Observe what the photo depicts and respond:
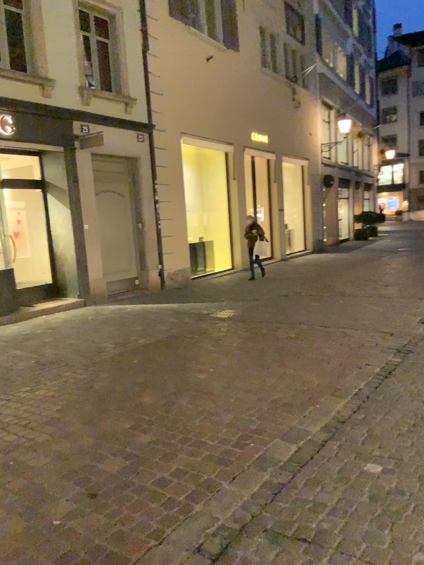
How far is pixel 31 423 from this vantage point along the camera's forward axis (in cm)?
338

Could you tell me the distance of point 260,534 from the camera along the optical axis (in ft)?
6.72

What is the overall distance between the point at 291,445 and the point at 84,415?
1.57m

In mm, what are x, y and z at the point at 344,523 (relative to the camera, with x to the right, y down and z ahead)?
(591, 1093, 2070)

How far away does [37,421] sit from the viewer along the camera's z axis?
11.2 ft

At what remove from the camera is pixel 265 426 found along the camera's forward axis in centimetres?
313

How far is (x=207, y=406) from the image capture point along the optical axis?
3.52 meters

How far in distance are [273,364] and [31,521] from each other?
2707 mm

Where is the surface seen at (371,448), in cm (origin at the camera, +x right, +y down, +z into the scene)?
(94, 101, 275)

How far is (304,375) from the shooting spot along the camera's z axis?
4.12 meters

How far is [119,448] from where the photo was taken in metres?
2.91

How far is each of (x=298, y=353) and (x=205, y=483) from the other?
2.53 metres

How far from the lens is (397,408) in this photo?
3.32 metres

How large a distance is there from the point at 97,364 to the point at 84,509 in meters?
2.53

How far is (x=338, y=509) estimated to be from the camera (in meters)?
2.17

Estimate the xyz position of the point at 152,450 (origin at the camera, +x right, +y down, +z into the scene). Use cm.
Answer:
(-36, 106, 286)
